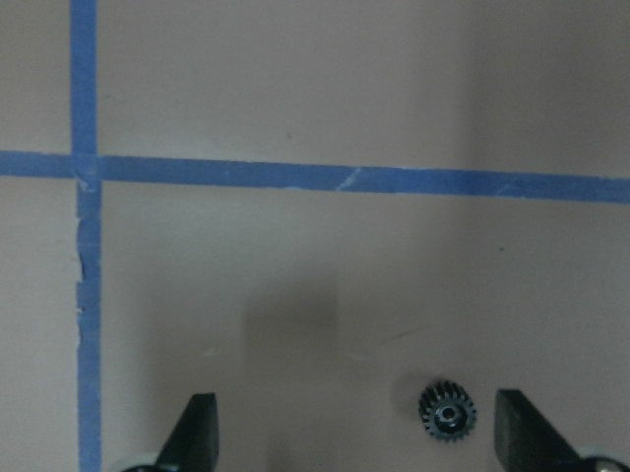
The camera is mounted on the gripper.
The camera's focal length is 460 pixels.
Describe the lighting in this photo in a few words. Dim, with soft shadows
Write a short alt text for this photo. Gripper above a small gear on a taped surface
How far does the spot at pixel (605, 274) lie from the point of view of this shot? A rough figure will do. The spot at pixel (605, 274) is at a depth of 184 millimeters.
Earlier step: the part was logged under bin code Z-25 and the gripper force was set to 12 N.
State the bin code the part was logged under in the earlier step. The part was logged under bin code Z-25.
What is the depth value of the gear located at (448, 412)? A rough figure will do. The estimated depth of the gear located at (448, 412) from the camera is 189 millimeters.
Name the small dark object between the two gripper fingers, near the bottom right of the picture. A small black gear
